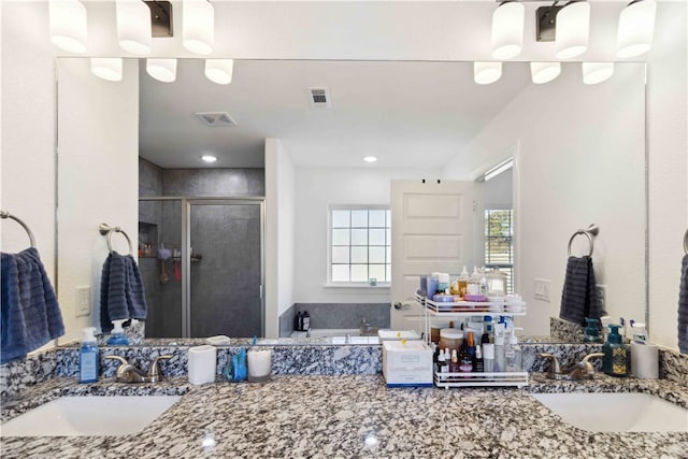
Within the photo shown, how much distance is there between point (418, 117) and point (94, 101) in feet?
4.02

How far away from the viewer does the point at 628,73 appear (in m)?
1.38

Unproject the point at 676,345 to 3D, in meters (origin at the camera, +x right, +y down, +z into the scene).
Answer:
(1.10, 0.38, 1.23)

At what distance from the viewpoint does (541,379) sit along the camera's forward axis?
1277mm

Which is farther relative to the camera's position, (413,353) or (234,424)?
(413,353)

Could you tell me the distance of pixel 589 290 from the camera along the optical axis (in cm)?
138

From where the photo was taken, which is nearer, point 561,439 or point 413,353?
point 561,439

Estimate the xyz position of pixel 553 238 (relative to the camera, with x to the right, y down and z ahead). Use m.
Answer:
(0.82, 0.03, 1.46)

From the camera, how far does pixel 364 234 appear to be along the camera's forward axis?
1.42 metres

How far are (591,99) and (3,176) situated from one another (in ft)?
6.58

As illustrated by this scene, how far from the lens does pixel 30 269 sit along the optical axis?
41.3 inches

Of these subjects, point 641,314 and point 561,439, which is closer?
point 561,439

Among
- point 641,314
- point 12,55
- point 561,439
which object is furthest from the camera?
point 641,314

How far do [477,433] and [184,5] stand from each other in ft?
5.25

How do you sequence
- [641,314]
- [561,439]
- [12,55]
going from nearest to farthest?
[561,439], [12,55], [641,314]

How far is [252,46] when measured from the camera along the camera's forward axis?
1396 millimetres

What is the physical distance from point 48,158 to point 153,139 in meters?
0.33

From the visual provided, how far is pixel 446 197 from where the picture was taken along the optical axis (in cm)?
142

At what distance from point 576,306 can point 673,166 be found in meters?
0.57

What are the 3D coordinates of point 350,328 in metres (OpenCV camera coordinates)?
(0.03, 0.38, 1.42)

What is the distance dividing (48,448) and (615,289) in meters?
1.79

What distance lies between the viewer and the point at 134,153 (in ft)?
4.57

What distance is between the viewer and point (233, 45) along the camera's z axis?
1392 millimetres
